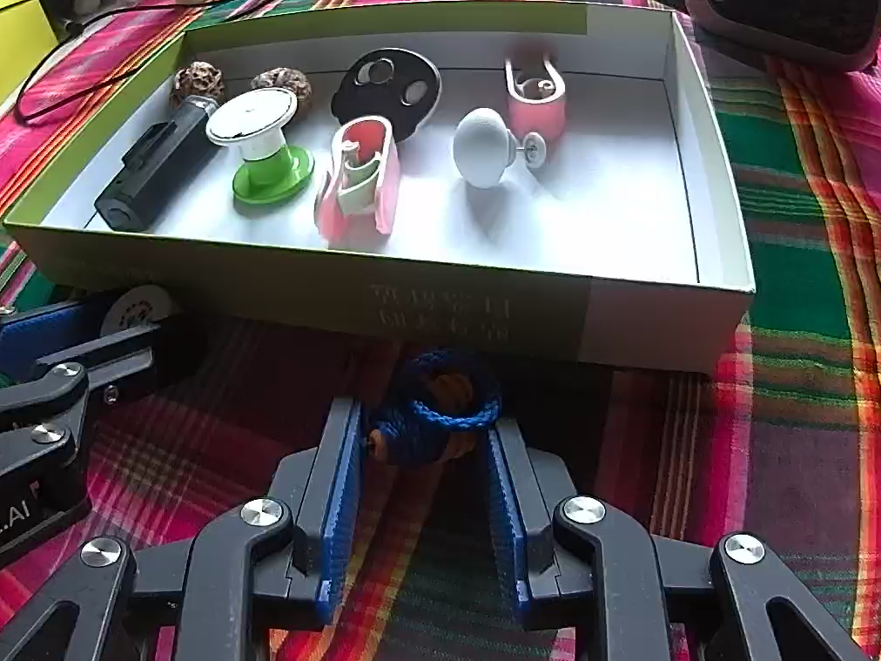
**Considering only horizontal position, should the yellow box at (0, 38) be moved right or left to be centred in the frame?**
right

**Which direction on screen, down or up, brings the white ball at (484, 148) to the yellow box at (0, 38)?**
up

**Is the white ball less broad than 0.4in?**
no

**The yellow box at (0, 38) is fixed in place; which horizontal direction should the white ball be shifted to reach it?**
left

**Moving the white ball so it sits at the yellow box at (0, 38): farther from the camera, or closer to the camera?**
farther

